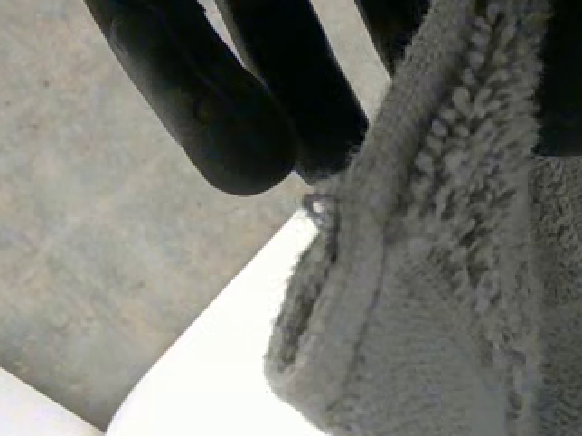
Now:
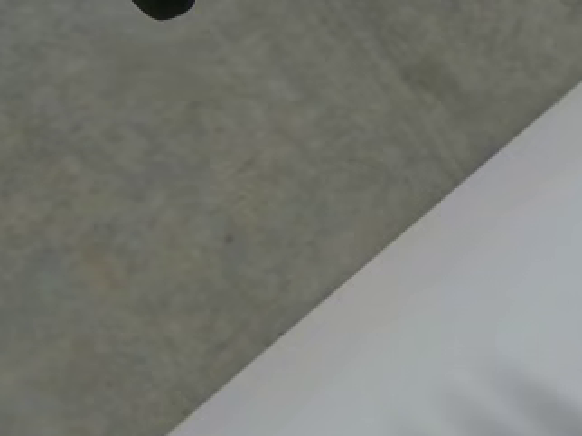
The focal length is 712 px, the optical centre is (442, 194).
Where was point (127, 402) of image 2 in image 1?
[219, 221]
